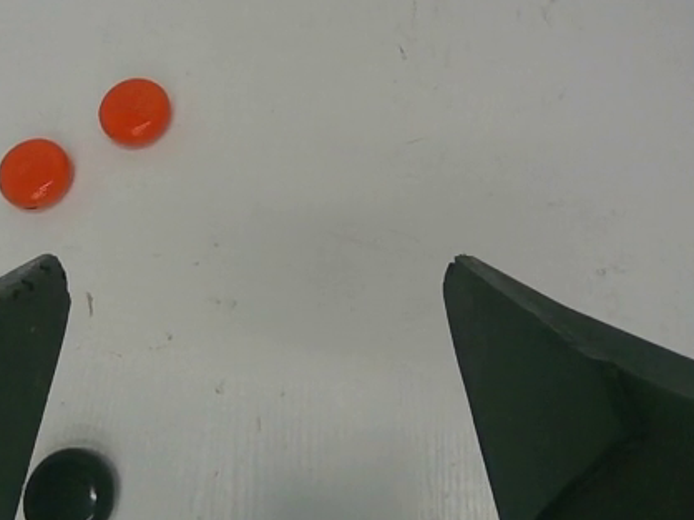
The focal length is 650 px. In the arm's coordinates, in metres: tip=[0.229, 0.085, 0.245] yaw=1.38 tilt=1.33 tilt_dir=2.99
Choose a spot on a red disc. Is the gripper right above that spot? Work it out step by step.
Red disc: at (136, 107)
Going straight down, the gripper lands at: (317, 403)
Error right in the picture ≈ -0.113 m
Error up in the picture ≈ 0.189 m
Picture right, in the arm's axes = (cos(yaw), sin(yaw)) = (cos(1.38), sin(1.38)) = (0.190, 0.982)
Picture up, in the arm's axes = (-sin(yaw), cos(yaw)) = (-0.982, 0.190)
Move = error right · picture right + error up · picture up = -0.113 · (0.190, 0.982) + 0.189 · (-0.982, 0.190) = (-0.207, -0.075) m
New position = tip + move = (0.229, 0.085) + (-0.207, -0.075) = (0.022, 0.010) m
Distance to move = √((-0.207)² + (-0.075)²) = 0.220 m
Lined up (within 0.02 m)? 0.220 ≥ 0.02, so no
